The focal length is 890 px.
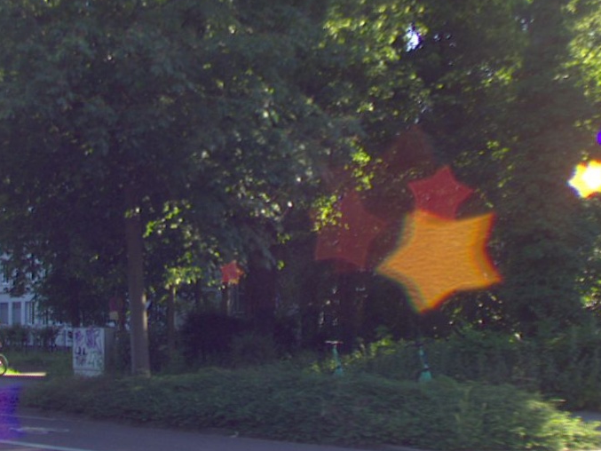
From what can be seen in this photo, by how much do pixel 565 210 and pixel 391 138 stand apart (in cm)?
452

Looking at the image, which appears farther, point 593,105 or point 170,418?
point 593,105

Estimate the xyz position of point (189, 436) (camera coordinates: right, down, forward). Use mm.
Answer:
(-1630, 3032, 12947)

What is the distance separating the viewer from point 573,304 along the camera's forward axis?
19.2 m

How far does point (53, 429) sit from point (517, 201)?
1080cm

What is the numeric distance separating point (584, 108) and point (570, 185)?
1.47m

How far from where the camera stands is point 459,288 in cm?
2741

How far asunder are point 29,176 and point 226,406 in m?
4.73

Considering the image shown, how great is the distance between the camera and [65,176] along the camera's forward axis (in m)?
14.6

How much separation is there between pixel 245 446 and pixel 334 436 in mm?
1269

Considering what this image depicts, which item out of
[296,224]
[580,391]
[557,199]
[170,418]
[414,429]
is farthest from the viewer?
[296,224]

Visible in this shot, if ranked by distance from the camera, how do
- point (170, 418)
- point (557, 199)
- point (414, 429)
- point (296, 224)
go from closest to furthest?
point (414, 429), point (170, 418), point (557, 199), point (296, 224)

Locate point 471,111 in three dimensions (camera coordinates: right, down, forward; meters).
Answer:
(4.29, -2.85, 25.41)

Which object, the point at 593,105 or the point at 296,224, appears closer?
the point at 593,105

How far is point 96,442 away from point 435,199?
15.9m

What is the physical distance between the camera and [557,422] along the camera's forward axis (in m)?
12.5

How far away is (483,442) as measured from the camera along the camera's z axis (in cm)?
1179

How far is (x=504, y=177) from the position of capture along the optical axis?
2331 centimetres

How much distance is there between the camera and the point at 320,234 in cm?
2293

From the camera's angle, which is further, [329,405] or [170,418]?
[170,418]

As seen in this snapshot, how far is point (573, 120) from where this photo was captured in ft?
65.1

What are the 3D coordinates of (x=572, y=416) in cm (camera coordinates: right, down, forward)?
(347, 248, 1263)

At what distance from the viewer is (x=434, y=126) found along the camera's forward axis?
2561cm
